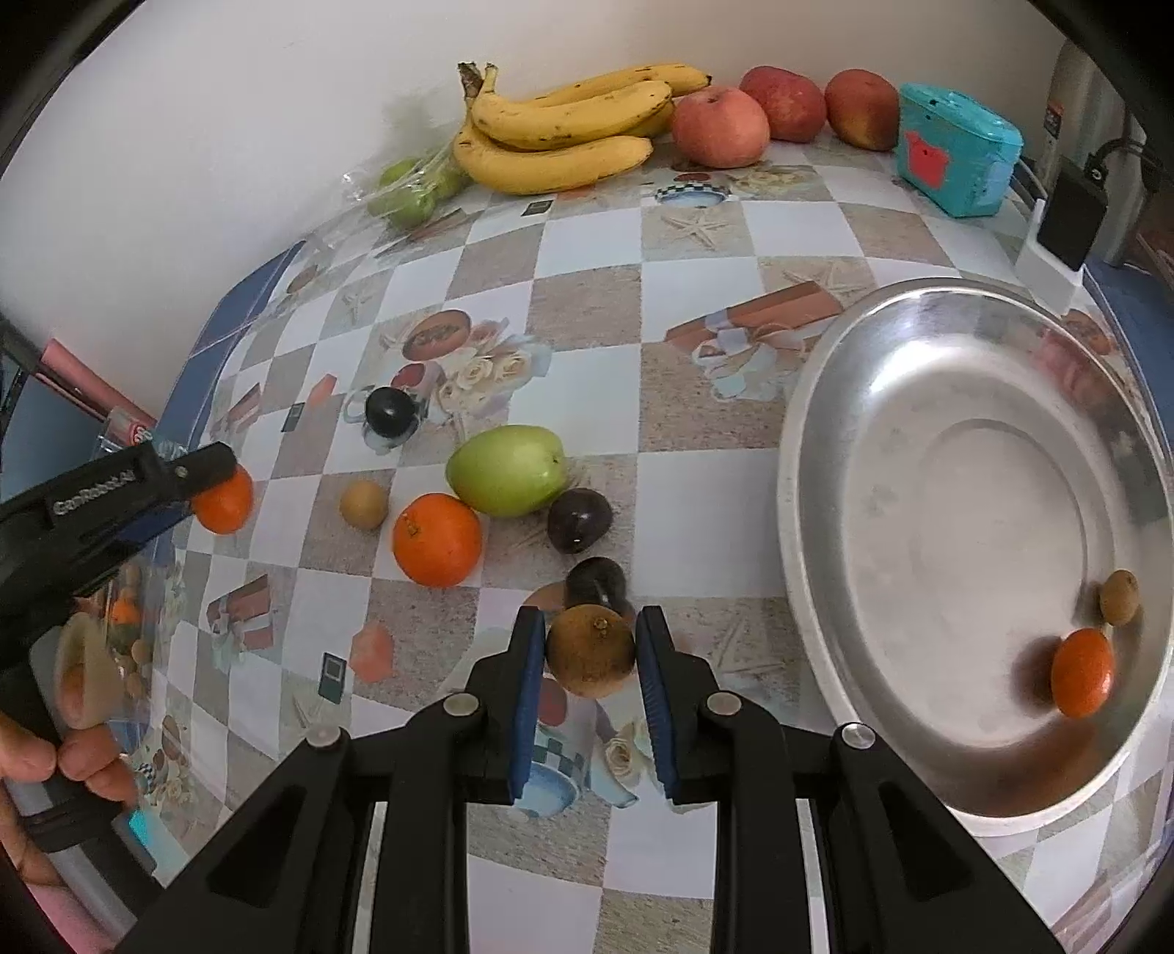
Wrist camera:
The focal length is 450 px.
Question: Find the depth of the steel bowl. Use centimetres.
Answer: 14.3 cm

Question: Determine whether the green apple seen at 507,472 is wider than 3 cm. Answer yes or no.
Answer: yes

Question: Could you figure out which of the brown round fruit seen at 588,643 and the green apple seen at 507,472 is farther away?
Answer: the green apple

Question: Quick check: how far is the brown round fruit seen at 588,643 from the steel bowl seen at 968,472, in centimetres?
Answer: 17.6 cm

